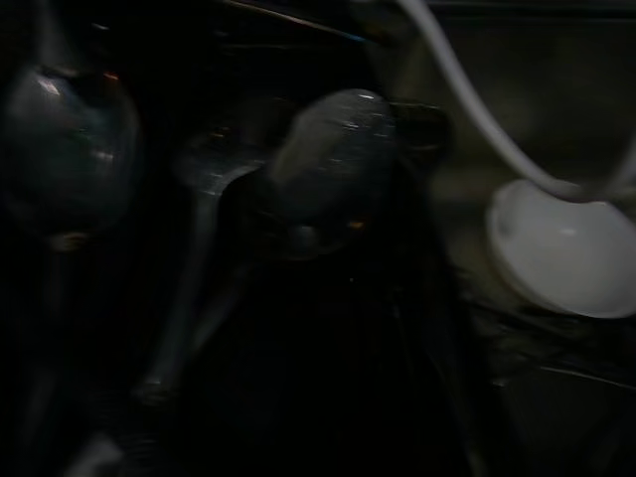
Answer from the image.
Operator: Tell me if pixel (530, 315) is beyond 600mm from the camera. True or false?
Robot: False.
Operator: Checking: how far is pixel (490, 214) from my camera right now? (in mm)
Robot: Approx. 400mm.
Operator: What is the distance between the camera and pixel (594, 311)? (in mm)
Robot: Approx. 356mm.
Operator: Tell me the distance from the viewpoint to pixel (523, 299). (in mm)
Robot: Approx. 380mm.
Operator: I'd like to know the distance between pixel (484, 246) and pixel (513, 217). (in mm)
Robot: Approx. 48mm.
